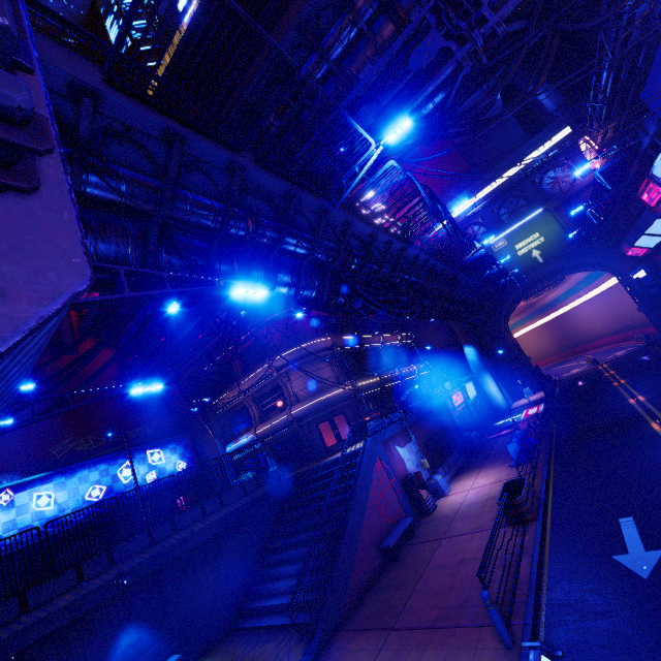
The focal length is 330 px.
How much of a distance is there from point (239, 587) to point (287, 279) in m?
14.6

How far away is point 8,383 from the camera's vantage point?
3666 millimetres

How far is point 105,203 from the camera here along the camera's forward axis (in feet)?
20.5

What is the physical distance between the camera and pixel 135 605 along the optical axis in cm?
1245

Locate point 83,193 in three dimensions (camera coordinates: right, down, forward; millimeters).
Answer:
(-4403, -2436, 5883)

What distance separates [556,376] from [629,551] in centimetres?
4439

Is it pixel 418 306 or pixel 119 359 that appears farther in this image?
pixel 119 359

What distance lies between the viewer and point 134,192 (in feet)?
21.1

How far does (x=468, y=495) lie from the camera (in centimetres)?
1714

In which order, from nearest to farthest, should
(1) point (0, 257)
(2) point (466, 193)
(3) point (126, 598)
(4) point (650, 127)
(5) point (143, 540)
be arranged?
(1) point (0, 257)
(3) point (126, 598)
(5) point (143, 540)
(4) point (650, 127)
(2) point (466, 193)

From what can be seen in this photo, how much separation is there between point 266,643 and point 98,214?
48.2ft

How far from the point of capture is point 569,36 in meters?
49.2

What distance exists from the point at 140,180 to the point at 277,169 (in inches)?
137

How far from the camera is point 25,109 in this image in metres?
2.50

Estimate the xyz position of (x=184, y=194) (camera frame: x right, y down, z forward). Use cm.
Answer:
(-324, -301, 733)

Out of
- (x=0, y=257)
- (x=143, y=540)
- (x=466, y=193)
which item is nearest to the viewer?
(x=0, y=257)

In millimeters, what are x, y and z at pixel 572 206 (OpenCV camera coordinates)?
(27206, -13980, 37125)

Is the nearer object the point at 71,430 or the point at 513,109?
the point at 513,109

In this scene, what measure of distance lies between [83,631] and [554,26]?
940 inches

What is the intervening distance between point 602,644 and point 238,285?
9992 millimetres

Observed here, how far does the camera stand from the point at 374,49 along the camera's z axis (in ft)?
39.3

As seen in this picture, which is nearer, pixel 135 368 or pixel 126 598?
pixel 126 598

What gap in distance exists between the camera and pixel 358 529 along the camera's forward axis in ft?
45.0
